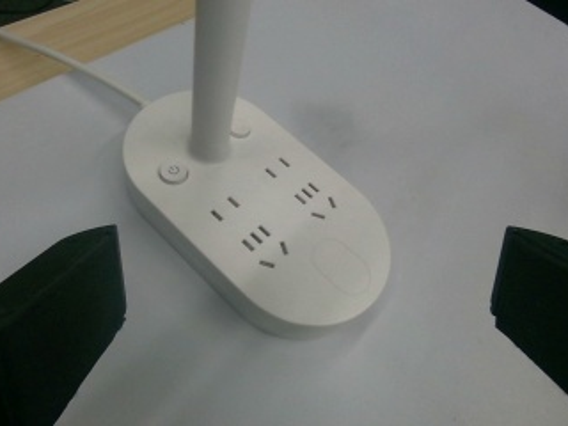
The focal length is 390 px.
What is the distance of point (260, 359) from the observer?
209mm

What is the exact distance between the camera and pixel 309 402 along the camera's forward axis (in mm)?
204

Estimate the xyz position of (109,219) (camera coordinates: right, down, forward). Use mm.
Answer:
(-105, 4, 227)

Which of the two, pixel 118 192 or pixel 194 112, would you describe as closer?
pixel 194 112

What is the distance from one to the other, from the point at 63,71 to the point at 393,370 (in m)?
0.32

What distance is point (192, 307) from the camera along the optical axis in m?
0.21

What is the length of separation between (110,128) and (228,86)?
12.0 cm

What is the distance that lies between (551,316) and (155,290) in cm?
18.6

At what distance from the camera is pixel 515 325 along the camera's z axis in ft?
0.28

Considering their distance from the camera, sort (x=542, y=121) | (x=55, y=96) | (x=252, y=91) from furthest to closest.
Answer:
(x=542, y=121), (x=252, y=91), (x=55, y=96)

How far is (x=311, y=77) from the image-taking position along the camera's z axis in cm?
32.8

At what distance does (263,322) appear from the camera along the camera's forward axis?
20.3 centimetres

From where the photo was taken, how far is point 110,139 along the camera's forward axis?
0.835 ft

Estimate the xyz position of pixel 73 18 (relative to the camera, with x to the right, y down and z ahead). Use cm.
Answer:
(-18.4, -17.0, 32.8)

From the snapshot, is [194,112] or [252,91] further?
[252,91]

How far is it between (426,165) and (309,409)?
202 millimetres

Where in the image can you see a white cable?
[64, 59]

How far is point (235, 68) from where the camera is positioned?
0.17 meters
